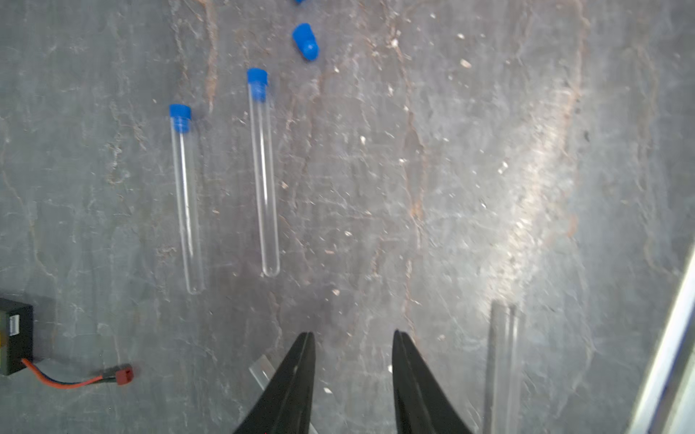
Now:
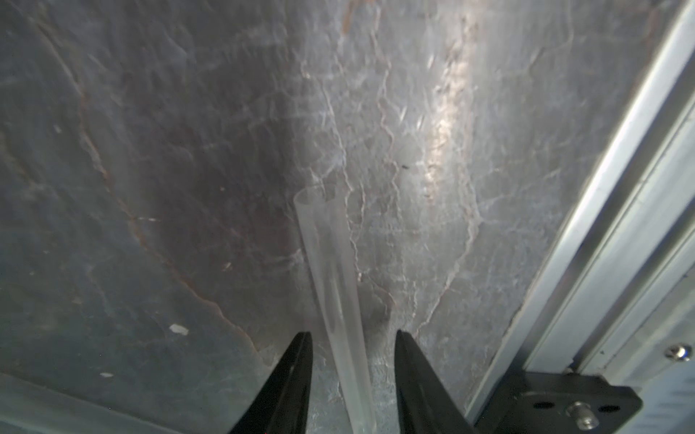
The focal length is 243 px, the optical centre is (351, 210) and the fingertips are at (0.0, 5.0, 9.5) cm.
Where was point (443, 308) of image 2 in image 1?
[570, 407]
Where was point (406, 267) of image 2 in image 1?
[547, 368]
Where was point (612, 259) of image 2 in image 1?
out of view
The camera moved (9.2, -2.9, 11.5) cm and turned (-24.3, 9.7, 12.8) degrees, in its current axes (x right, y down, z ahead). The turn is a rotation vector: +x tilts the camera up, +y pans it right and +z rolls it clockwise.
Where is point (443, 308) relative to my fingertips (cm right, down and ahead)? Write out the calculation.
In image 1: (570, 407)
Lens distortion: small, but non-square pixels can throw off triangulation
Estimated depth ≈ 10.5 cm
Right of the camera ≈ 4.0 cm
Down from the camera ≈ 4.0 cm
Offset = (right, down, depth) − fingertips = (4.0, 4.0, 10.5) − (0.0, 5.0, 9.5) = (4.0, -1.0, 1.0) cm
Would the fingertips close on that exact spot? maybe
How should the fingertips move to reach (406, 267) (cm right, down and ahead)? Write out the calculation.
In image 1: (547, 368)
Lens distortion: small
Corrected for the turn = (547, 368) rotated by (24.3, -9.7, -12.8) degrees = (482, 208)
Parallax in x = 482 − 406 = 76 px
Pixels from centre = 482 − 351 = 131 px
Depth = (focal length × move right − pixels from centre × move ahead) ÷ parallax = (243 × 9.2 − 131 × 11.5) ÷ 76 = (2235.6 − 1506.5) ÷ 76 = 729.1 ÷ 76 = 9.6 cm
Right of the camera ≈ 2.2 cm
Down from the camera ≈ 2.1 cm
Offset = (right, down, depth) − fingertips = (2.2, 2.1, 9.6) − (0.0, 5.0, 9.5) = (2.2, -2.9, 0.1) cm
Would the fingertips close on that exact spot? no
